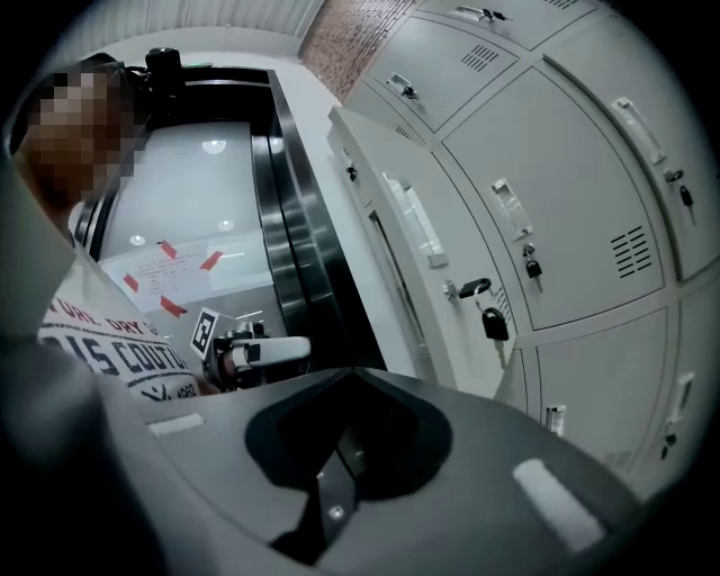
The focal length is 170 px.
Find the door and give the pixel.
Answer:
(388, 242)

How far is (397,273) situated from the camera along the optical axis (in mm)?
475

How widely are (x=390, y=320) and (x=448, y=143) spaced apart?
18.96 inches

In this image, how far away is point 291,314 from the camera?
55.7 centimetres

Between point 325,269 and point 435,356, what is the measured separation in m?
0.354

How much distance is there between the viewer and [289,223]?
60.8 cm

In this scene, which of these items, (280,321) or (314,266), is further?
(280,321)

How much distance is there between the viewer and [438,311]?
0.425ft

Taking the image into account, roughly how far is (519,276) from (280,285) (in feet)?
2.142

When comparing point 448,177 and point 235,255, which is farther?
point 235,255

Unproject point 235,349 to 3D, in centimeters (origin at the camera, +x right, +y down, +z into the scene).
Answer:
(-15.3, 7.9, 17.4)

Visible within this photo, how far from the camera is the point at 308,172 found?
51.4 centimetres

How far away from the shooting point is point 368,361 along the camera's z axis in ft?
1.326

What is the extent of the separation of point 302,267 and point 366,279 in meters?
0.237

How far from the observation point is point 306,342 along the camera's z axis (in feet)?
0.579

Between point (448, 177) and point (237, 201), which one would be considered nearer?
point (448, 177)

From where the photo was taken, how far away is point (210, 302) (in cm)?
44.3

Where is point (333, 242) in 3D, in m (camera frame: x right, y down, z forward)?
(-0.076, -0.122, 0.473)
